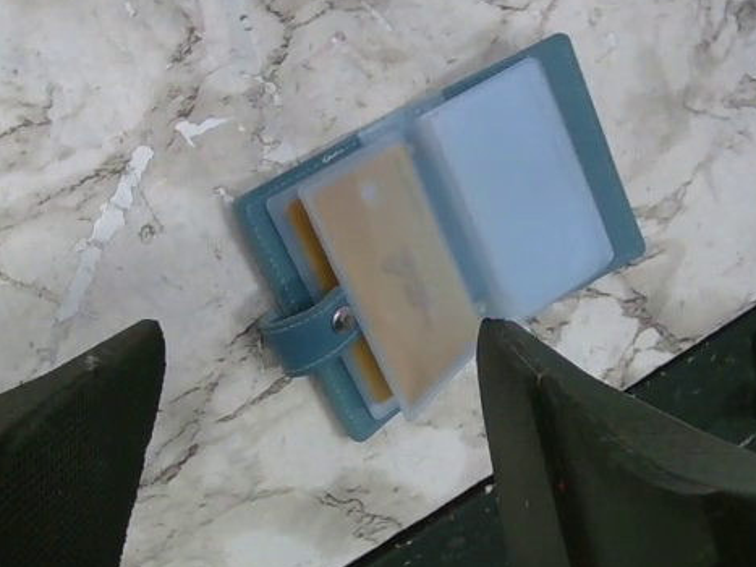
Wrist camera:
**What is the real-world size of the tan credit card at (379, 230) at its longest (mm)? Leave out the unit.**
87

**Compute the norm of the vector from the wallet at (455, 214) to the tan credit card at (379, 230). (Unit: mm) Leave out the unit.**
37

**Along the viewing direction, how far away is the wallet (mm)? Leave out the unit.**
277

